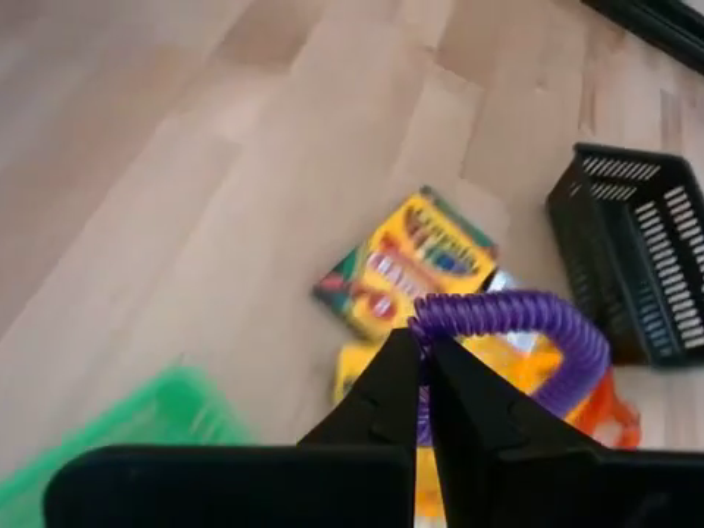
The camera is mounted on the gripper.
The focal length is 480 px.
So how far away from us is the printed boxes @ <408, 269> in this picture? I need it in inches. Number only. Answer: 11.9
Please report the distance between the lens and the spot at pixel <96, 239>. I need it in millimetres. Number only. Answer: 265
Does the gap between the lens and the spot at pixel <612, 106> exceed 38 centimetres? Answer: Yes.
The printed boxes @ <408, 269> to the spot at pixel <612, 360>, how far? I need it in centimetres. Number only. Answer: 15.8
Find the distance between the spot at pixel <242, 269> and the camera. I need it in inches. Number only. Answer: 11.2
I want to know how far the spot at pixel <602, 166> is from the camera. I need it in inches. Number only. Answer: 14.4
